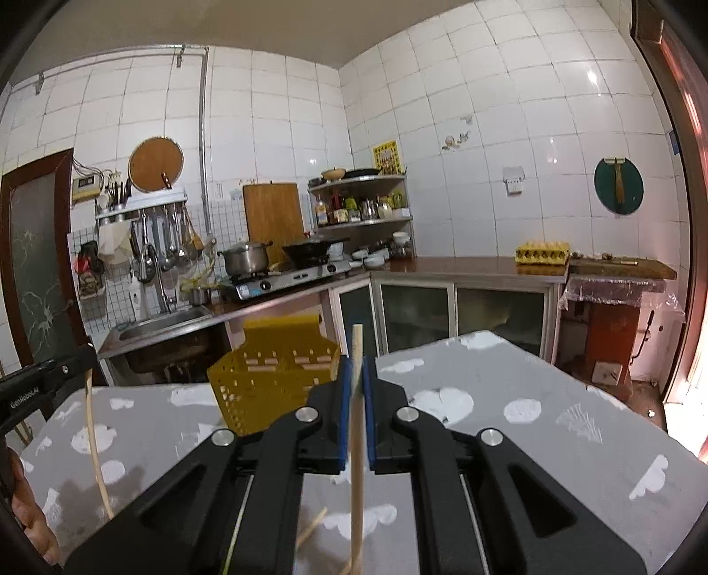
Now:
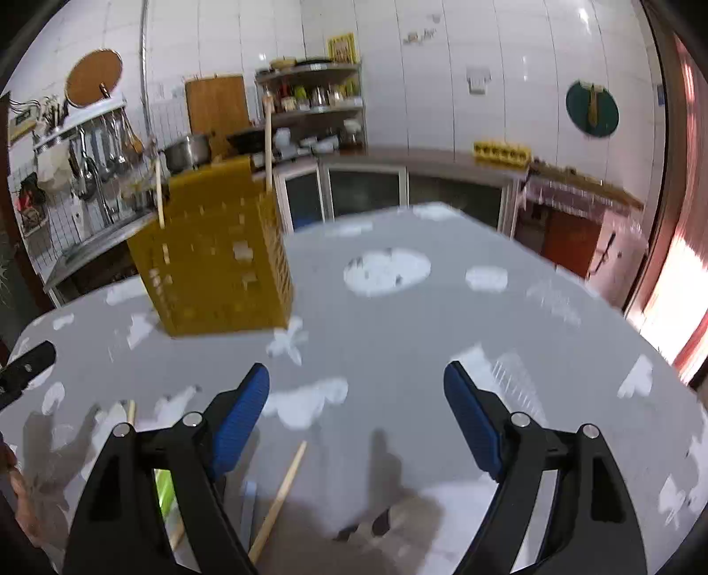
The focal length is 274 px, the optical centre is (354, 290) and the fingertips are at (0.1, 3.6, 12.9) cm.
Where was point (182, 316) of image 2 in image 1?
[248, 426]
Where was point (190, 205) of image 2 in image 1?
[264, 347]
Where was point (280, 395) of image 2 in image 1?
[340, 514]
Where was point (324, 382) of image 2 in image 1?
[377, 507]
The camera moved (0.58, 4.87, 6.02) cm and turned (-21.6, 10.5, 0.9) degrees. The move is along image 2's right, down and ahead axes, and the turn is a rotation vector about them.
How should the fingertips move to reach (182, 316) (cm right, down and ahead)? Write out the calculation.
In image 1: (248, 426)
Lens distortion: too large to triangulate
Estimated depth ≈ 25.2 cm
Right of the camera ≈ -18.6 cm
Down from the camera ≈ 2.8 cm
From the fingertips = (right, down, depth) − fingertips = (-18.6, 2.8, 25.2) − (0.1, 3.6, 12.9) = (-18.7, -0.8, 12.3) cm
Between the fingers? no
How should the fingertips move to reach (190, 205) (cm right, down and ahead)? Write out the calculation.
In image 1: (264, 347)
Lens distortion: too large to triangulate
Estimated depth ≈ 26.1 cm
Right of the camera ≈ -18.9 cm
Down from the camera ≈ -9.8 cm
From the fingertips = (right, down, depth) − fingertips = (-18.9, -9.8, 26.1) − (0.1, 3.6, 12.9) = (-19.0, -13.4, 13.2) cm
Between the fingers? no
